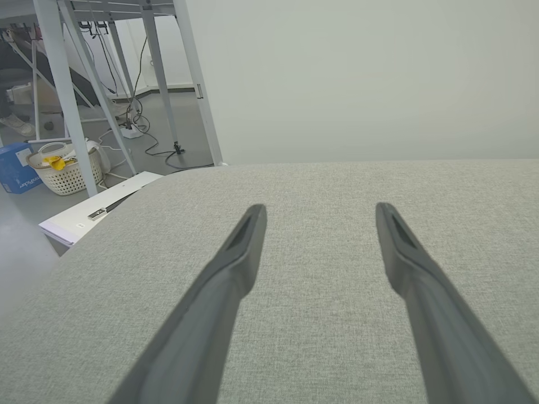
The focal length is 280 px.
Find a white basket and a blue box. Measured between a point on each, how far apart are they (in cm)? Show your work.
White basket: at (63, 182), depth ≈ 102.6 cm
Blue box: at (18, 178), depth ≈ 108.6 cm
Gap in the image plane ≈ 26.4 cm
Depth gap = 108.6 − 102.6 = 6.0 cm
Straight-line distance = √(gap in the image plane² + depth gap²) = √(26.4² + 6.0²) = 27.1 cm
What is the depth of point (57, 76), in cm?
75.9
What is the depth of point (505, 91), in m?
0.556
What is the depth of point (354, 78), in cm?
57.8
